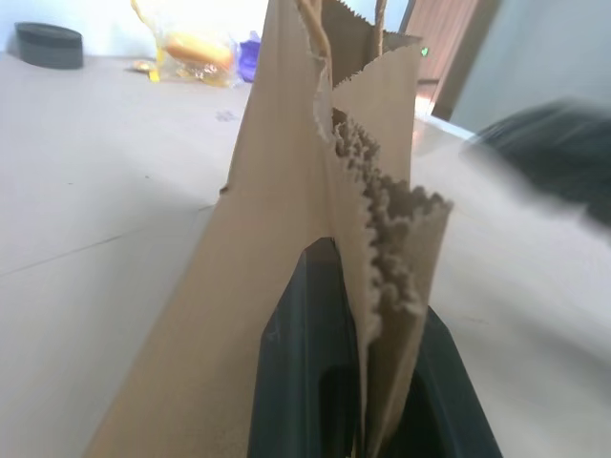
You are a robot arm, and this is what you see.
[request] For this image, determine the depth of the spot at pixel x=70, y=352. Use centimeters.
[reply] roughly 15.0 cm
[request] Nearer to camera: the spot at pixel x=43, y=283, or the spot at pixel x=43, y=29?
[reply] the spot at pixel x=43, y=283
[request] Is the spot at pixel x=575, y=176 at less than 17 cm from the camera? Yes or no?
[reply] yes
